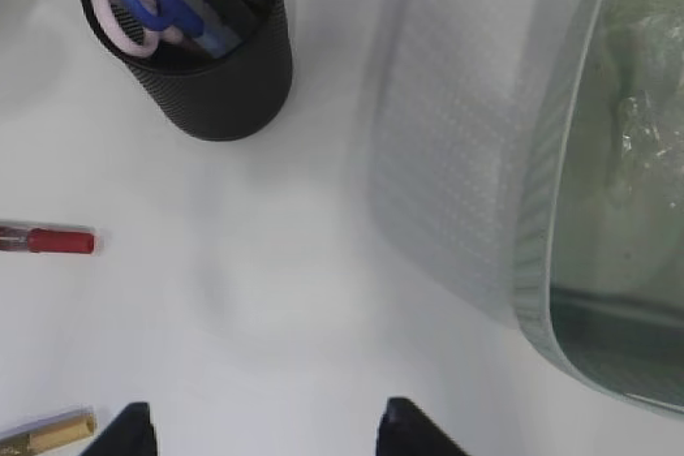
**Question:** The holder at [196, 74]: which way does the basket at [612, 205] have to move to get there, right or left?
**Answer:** Left

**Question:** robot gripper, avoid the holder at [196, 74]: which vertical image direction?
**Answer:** Down

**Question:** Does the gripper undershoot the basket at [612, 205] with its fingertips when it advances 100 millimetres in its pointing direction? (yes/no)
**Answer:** Yes

